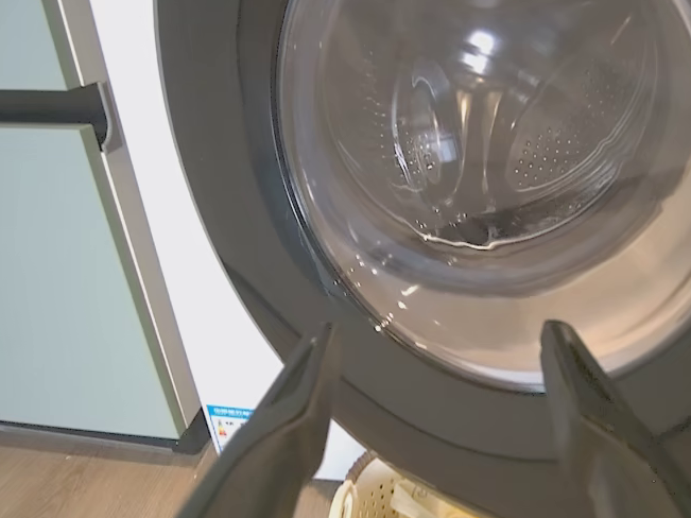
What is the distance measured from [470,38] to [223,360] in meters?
0.413

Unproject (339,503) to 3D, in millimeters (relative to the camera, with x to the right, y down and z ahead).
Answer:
(-6, 226, 473)

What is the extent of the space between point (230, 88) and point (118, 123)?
13.5 cm

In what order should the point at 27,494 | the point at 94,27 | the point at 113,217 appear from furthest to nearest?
the point at 27,494
the point at 113,217
the point at 94,27

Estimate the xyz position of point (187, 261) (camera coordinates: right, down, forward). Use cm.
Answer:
(-14.9, 0.3, 53.9)

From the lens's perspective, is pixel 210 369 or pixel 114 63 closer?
pixel 114 63

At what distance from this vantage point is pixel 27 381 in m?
0.695

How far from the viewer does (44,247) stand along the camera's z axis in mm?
580

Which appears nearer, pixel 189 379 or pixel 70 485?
pixel 189 379

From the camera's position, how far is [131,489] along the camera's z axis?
739 millimetres

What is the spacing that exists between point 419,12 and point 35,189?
396 mm

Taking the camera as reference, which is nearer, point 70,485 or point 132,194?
point 132,194

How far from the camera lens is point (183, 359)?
2.026 feet

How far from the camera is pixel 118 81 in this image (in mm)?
476

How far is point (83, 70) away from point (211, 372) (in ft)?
1.042

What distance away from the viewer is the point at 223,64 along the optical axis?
0.412 m

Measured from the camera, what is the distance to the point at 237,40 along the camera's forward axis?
0.401 metres

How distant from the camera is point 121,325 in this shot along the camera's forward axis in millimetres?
608

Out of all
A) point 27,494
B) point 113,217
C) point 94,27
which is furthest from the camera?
point 27,494

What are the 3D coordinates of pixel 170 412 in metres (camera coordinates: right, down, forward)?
(-0.209, 0.187, 0.664)

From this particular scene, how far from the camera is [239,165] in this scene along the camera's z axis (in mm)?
451

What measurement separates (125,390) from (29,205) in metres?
0.235

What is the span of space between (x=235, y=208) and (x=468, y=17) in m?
0.241
